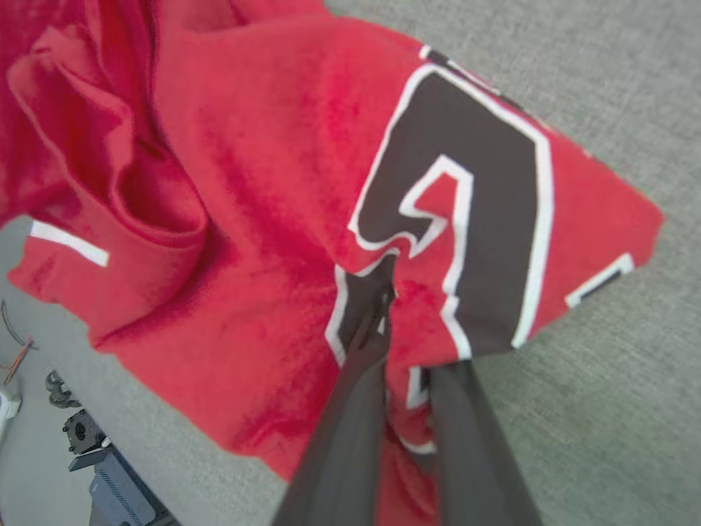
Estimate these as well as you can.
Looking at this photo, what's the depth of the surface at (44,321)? 226 mm
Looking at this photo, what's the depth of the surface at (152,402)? 179 mm
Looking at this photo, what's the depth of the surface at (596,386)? 89 mm
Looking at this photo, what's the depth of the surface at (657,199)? 82 mm
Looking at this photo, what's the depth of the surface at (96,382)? 204 mm
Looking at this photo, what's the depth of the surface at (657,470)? 83 mm
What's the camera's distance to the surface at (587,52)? 89 mm
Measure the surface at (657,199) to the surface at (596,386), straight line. 51 mm
